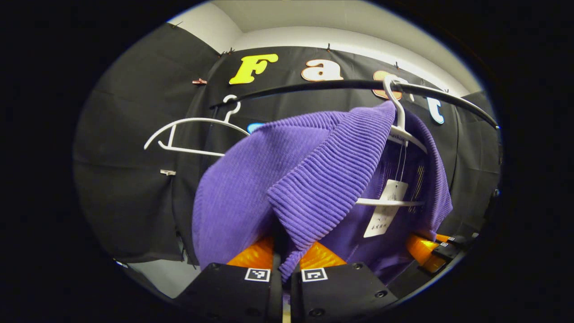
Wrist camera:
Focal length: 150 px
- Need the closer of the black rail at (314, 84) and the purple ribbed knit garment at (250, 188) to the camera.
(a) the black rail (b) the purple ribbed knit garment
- (b) the purple ribbed knit garment
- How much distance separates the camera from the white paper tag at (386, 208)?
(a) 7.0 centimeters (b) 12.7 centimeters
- (b) 12.7 centimeters
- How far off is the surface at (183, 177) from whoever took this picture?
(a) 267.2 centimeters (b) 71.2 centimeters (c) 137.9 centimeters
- (b) 71.2 centimeters
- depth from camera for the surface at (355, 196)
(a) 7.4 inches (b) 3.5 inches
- (b) 3.5 inches
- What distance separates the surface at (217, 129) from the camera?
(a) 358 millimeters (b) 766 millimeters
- (b) 766 millimeters
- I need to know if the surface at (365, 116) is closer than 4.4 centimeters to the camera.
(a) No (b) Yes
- (a) No
